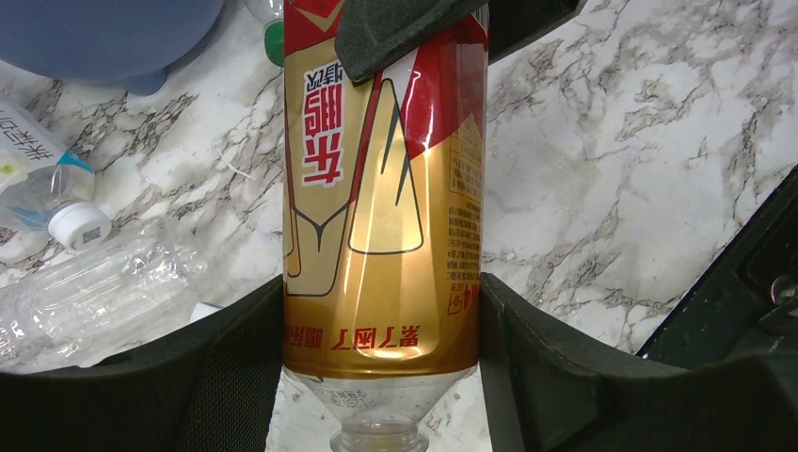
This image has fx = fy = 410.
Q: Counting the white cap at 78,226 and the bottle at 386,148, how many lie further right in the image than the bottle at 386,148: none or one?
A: none
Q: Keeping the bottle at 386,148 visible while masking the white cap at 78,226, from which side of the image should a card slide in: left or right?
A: left
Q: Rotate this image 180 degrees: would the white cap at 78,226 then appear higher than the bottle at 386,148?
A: yes
